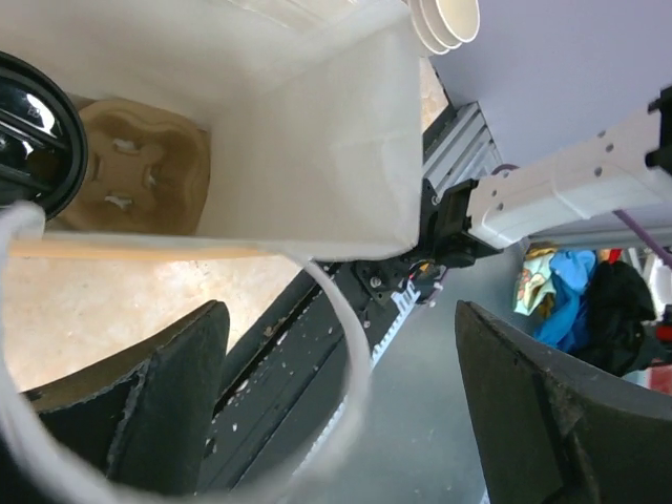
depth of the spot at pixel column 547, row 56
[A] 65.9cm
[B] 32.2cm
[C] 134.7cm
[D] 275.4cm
A
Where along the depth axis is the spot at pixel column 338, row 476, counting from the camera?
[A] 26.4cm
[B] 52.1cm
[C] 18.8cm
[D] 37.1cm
B
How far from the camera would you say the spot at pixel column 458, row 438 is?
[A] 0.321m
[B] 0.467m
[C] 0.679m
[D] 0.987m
C
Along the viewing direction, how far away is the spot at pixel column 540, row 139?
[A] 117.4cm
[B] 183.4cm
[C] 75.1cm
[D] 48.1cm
C
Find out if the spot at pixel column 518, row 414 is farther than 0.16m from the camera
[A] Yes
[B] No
B
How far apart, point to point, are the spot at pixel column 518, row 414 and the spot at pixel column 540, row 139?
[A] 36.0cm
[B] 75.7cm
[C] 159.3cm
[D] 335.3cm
B
